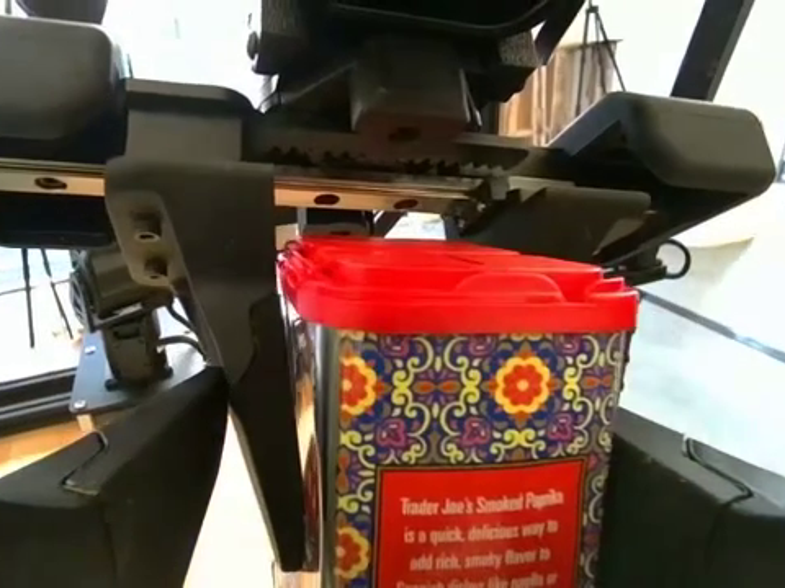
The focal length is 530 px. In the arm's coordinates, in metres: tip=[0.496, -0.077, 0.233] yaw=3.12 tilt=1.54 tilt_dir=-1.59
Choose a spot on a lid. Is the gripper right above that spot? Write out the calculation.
Lid: pixel (365, 285)
Spot straight below the gripper: (369, 391)
Error right in the image: about -0.001 m
Error up in the image: about -0.032 m, after correcting for the viewing angle (in raw pixels, the point is above the landing spot)
Image right, in the arm's axes = (cos(yaw), sin(yaw)) = (cos(3.12), sin(3.12)) = (-1.000, 0.022)
Image up, in the arm's axes = (-sin(yaw), cos(yaw)) = (-0.022, -1.000)
Move = error right * image right + error up * image up = -0.001 * (-1.000, 0.022) + (-0.032) * (-0.022, -1.000) = (0.002, 0.032) m
Target = tip + move = (0.496, -0.077) + (0.002, 0.032) = (0.498, -0.045) m
Length of the move = sqrt(0.002^2 + 0.032^2) = 0.032 m
Lined up (within 0.02 m)? 0.032 >= 0.02, so no
